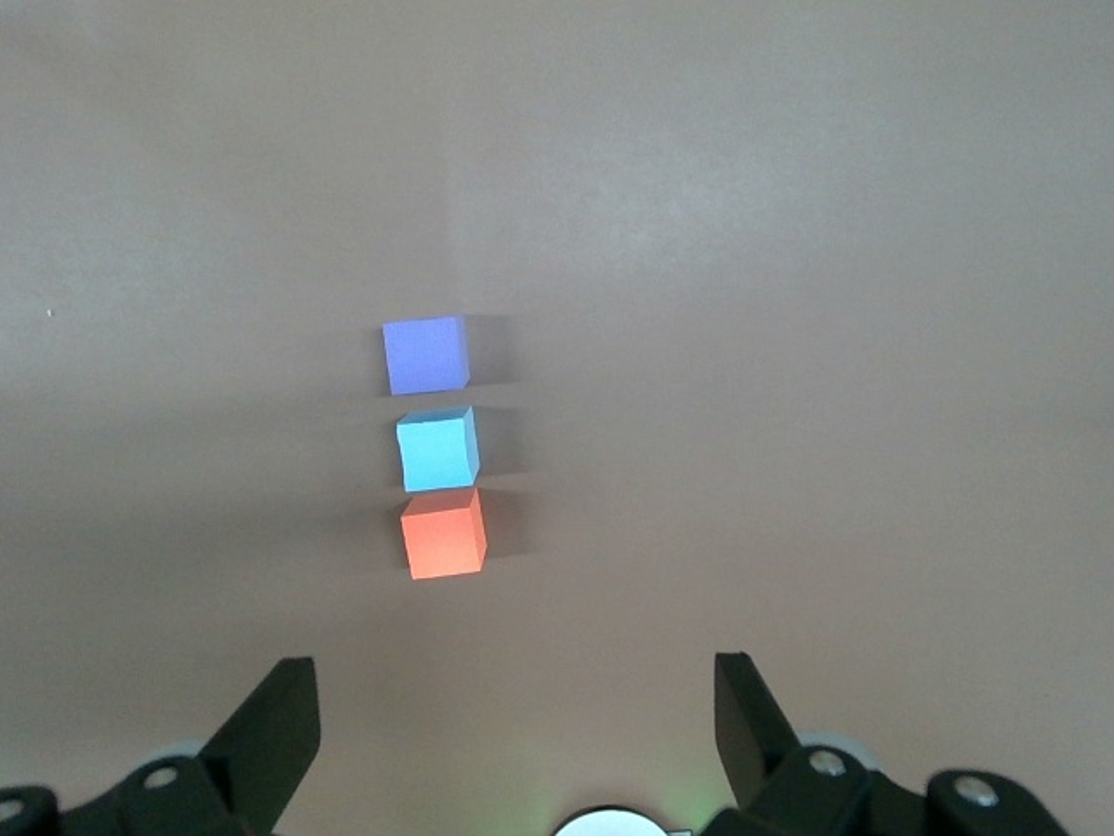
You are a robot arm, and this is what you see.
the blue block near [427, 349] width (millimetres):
66
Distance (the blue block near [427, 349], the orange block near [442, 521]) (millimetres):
151
